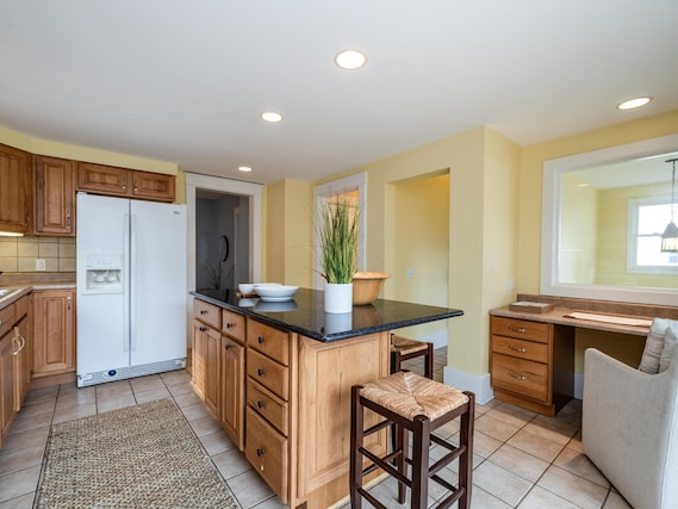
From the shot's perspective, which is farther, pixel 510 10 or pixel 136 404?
pixel 136 404

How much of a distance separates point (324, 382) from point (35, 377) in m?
2.93

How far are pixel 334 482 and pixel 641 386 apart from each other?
1.56 metres

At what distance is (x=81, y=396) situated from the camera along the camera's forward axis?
8.95ft

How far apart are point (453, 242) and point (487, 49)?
1571 mm

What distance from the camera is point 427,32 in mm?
1586

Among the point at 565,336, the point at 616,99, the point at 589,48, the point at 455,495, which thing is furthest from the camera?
the point at 565,336

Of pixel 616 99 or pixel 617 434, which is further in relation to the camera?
pixel 616 99

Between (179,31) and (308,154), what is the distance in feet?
6.42

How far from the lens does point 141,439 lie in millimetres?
2091

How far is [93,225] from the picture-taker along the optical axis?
115 inches

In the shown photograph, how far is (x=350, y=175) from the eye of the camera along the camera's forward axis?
399 centimetres

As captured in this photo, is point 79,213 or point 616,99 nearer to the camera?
point 616,99

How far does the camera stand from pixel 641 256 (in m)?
2.73

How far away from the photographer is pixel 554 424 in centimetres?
243

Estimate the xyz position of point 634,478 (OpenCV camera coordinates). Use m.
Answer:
(1.41, 1.07, 1.59)

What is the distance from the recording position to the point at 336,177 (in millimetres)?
4234

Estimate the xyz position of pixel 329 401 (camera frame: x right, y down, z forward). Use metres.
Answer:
(-0.05, 0.69, 1.53)

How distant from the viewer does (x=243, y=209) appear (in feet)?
19.1

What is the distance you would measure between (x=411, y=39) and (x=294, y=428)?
6.34 ft

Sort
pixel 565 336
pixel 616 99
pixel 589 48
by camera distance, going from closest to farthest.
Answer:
pixel 589 48 → pixel 616 99 → pixel 565 336

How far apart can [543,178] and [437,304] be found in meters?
2.04

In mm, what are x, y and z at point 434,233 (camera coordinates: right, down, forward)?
(1245, -283, 4298)
